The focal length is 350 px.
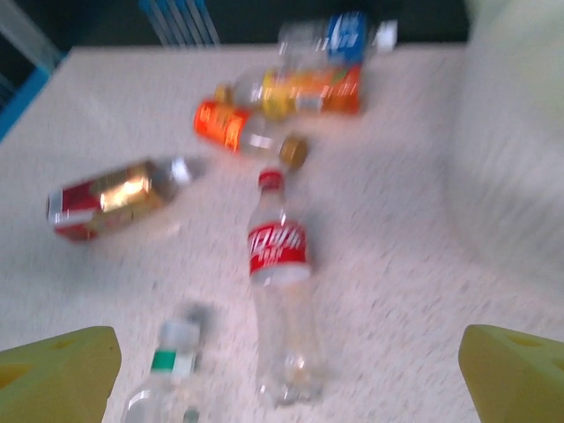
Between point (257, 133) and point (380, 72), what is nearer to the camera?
point (257, 133)

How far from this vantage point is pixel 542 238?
234 mm

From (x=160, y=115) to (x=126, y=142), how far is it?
69 millimetres

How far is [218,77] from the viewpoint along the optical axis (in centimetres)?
56.9

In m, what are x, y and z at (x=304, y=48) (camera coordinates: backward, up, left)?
(-0.485, 0.235, -0.030)

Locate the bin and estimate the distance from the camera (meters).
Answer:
[520,133], 0.188 meters

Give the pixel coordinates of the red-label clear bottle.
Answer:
(282,291)

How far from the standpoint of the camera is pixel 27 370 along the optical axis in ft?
0.22

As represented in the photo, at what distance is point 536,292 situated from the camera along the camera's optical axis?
12.31 inches

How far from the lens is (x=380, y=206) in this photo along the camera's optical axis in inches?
15.41

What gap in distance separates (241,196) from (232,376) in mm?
211

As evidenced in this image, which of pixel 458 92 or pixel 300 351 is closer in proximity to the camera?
pixel 300 351

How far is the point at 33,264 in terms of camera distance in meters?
0.47

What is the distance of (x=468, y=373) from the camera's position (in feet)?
0.30

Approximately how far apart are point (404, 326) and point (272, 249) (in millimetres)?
146

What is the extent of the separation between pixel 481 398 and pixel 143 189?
405mm

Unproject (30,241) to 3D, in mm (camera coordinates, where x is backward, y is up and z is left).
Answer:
(-498, -38, 369)

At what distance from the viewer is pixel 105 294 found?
424 mm

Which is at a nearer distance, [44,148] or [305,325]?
[305,325]
